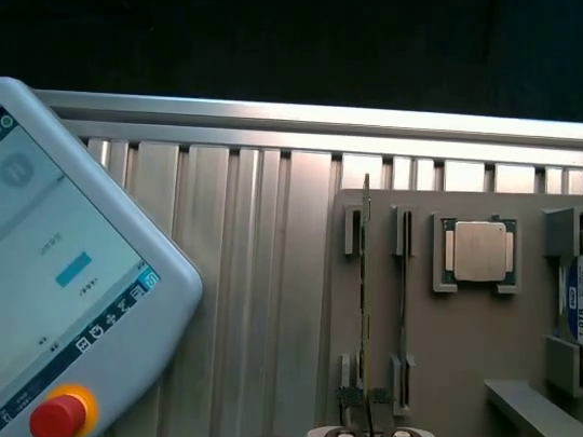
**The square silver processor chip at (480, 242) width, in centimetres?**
My estimate is 3.8 centimetres.

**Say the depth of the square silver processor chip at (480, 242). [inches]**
Close to 12.1 inches.

